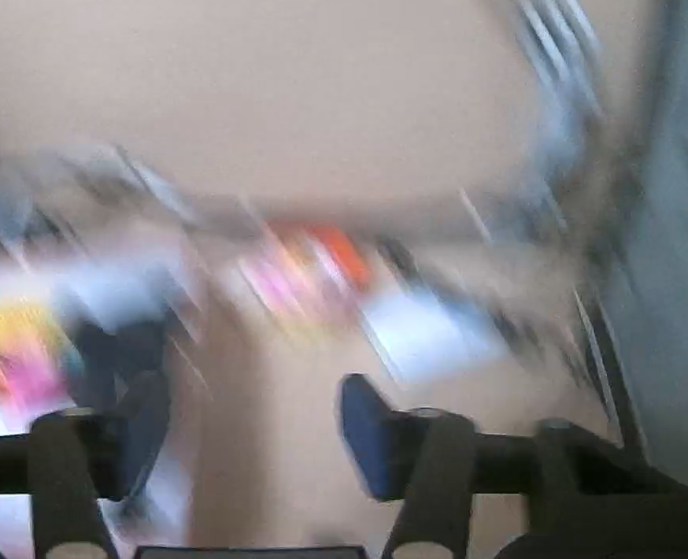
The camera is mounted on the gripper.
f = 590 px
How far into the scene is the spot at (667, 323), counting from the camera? 10.2in
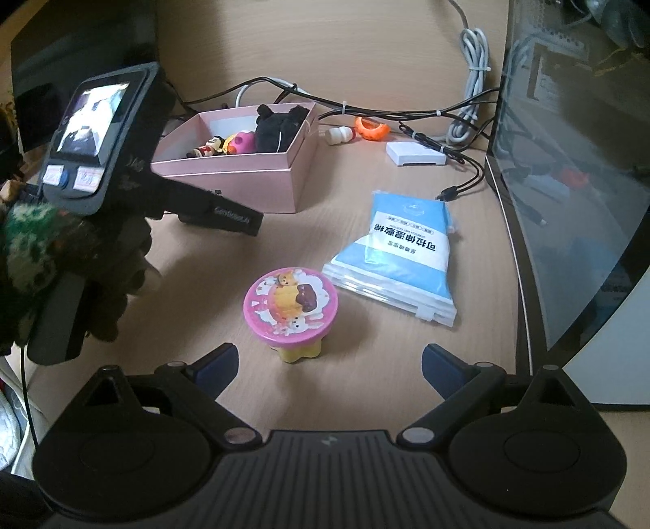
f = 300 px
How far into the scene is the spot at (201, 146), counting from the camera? 15.2in
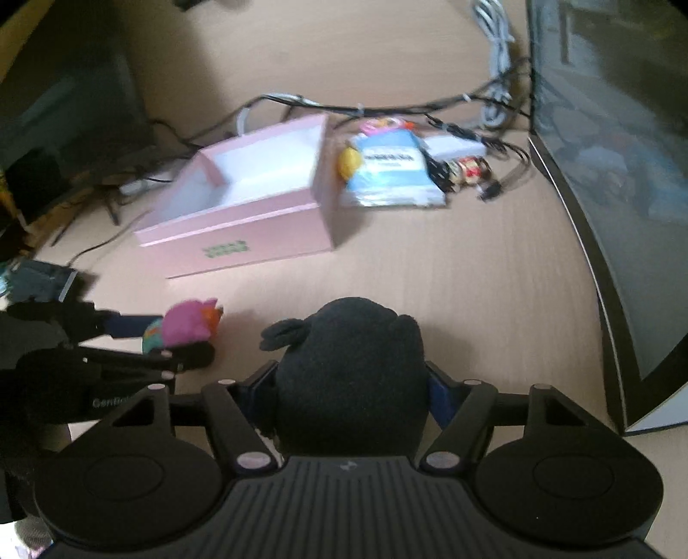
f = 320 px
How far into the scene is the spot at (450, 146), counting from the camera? 13.4in
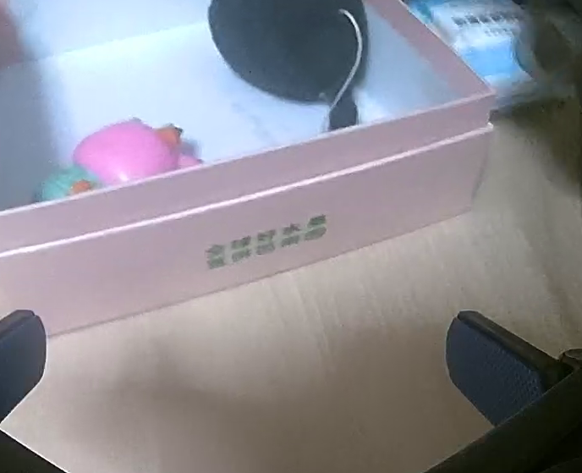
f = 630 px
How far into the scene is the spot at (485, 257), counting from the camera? 10.4in
